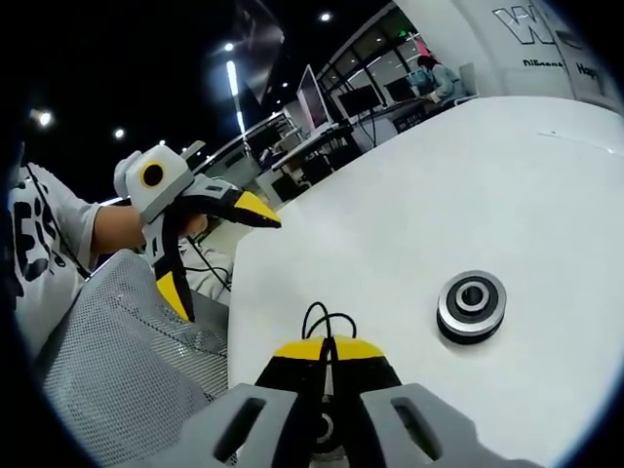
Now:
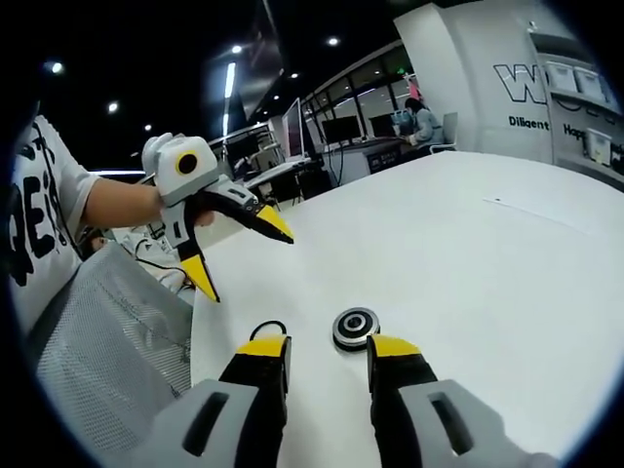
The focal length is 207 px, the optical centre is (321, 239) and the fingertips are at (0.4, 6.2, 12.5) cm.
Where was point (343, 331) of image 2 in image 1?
[456, 311]
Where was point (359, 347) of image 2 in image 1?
[480, 336]
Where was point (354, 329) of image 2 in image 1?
[473, 307]
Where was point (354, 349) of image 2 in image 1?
[475, 339]
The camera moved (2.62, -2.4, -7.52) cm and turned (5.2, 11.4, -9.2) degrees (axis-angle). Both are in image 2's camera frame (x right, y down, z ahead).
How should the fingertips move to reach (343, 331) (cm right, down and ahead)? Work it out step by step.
Match in image 1: (456, 311)
Lens distortion: too large to triangulate
Depth ~ 16.8 cm
Right of the camera ~ 2.0 cm
Down from the camera ~ 8.0 cm
From the fingertips = (right, down, depth) - fingertips = (2.0, 8.0, 16.8) - (0.4, 6.2, 12.5) = (1.6, 1.8, 4.3) cm
Between the fingers? no
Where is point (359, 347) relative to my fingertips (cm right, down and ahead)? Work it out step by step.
Match in image 1: (480, 336)
Lens distortion: too large to triangulate
Depth ~ 15.7 cm
Right of the camera ~ 3.2 cm
Down from the camera ~ 9.2 cm
From the fingertips = (right, down, depth) - fingertips = (3.2, 9.2, 15.7) - (0.4, 6.2, 12.5) = (2.8, 3.0, 3.2) cm
Between the fingers? no
